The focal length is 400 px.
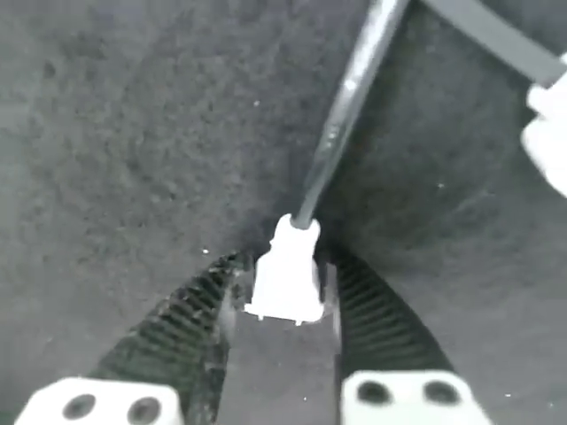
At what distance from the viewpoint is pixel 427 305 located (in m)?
0.133

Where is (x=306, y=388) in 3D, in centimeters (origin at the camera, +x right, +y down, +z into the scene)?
(1.2, 7.9, 17.5)

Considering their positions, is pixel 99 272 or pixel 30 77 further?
pixel 99 272

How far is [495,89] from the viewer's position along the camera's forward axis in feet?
0.276

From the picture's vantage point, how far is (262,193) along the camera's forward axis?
4.26 inches

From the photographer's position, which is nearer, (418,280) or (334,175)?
(334,175)

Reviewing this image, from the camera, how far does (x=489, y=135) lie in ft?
0.298

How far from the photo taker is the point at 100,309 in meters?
0.153

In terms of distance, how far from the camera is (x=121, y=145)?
0.102 meters

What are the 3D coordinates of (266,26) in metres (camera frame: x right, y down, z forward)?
(-0.002, -0.036, 0.080)

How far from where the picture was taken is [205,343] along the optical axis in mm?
90

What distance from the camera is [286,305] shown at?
0.119 m

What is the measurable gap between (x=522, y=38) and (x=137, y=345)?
0.099 m

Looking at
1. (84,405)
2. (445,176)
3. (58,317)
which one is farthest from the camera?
(58,317)

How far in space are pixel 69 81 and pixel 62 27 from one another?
0.012 m

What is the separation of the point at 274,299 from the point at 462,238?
0.185ft

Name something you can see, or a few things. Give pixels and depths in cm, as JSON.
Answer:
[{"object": "small white two-prong plug", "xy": [285, 285], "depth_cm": 11.7}, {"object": "white block", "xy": [551, 133], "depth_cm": 8.4}]

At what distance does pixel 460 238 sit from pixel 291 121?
5.9 cm
